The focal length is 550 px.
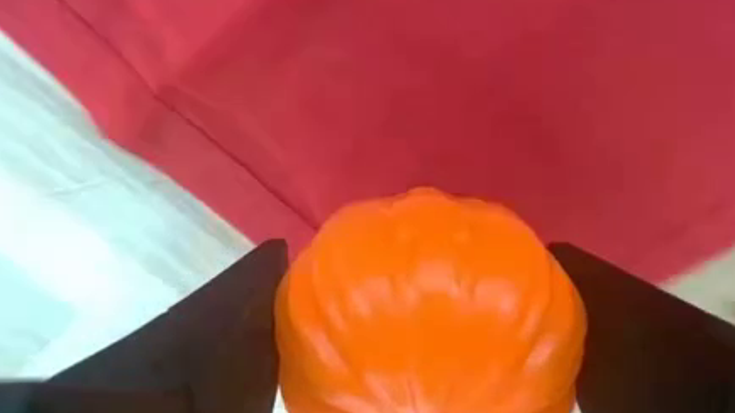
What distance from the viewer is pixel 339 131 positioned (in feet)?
0.39

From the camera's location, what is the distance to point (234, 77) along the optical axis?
0.373 ft

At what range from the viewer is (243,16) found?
108mm

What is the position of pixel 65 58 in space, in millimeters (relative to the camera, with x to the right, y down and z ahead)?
(-63, -31, 113)

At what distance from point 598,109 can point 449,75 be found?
0.03 metres

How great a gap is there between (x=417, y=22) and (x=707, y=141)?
0.07 metres

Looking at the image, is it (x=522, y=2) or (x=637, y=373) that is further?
(x=522, y=2)

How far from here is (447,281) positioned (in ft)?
0.27

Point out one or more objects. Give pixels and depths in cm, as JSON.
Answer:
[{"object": "orange ribbed toy fruit", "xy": [431, 325], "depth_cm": 8.1}]

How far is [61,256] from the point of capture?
0.14 m

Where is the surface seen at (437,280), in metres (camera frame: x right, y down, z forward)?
(0.011, 0.011, 0.082)

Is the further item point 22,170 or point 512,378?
point 22,170

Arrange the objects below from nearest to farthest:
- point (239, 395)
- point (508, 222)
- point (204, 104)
point (239, 395), point (508, 222), point (204, 104)

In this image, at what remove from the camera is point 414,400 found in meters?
0.08

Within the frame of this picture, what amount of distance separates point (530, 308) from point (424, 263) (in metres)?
0.02

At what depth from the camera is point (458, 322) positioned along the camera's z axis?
0.265 ft

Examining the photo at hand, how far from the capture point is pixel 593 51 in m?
0.11
